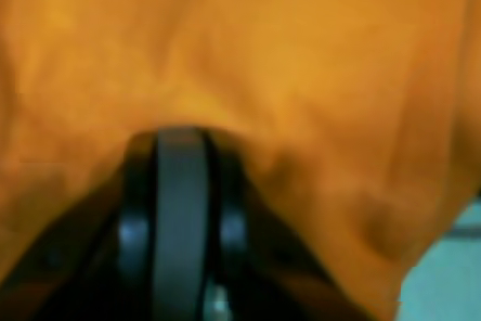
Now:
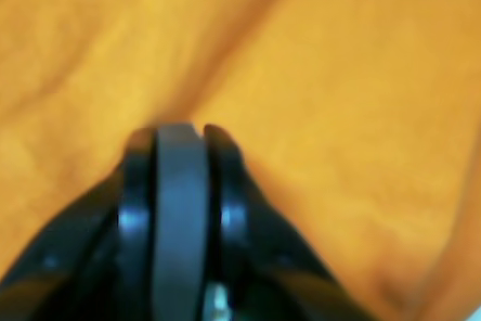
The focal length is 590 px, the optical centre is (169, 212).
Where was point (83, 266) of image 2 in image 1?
on the gripper
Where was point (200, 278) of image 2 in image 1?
moved
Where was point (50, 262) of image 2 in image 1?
on the gripper
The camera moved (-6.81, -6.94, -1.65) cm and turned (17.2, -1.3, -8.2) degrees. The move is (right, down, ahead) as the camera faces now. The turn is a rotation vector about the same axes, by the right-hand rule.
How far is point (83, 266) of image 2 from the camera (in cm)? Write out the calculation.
Same point in image 1: it moves with the camera, so can't triangulate
Depth ≈ 8.9 cm
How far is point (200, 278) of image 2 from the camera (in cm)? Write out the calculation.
Same point in image 1: it moved, so can't triangulate
Depth ≈ 9.7 cm
